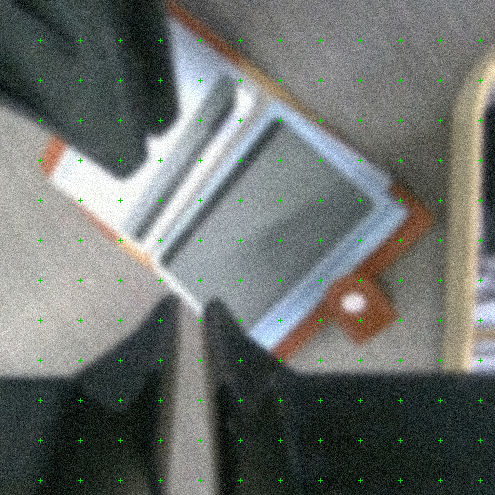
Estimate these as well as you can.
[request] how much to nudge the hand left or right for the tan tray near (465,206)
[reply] 0.09 m right
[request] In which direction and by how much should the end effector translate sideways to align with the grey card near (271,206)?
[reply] 0.03 m right
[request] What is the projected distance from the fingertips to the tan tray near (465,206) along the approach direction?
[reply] 0.02 m
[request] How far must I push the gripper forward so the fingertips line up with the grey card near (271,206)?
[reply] 0.05 m
